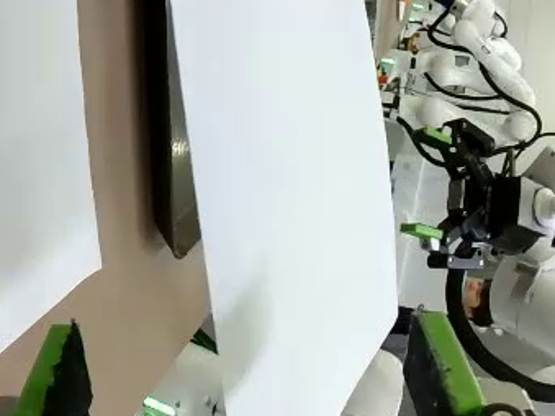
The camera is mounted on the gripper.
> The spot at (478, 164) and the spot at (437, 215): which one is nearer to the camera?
The spot at (478, 164)
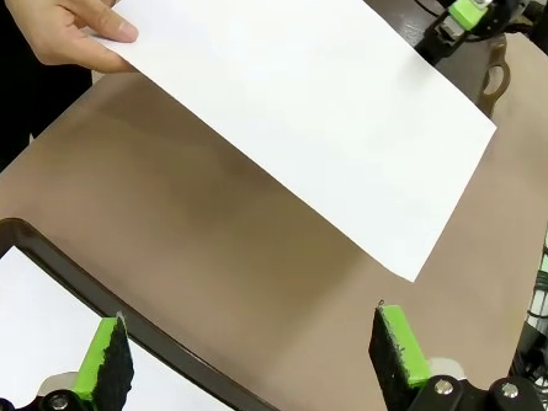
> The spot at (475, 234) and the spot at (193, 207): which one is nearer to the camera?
The spot at (193, 207)
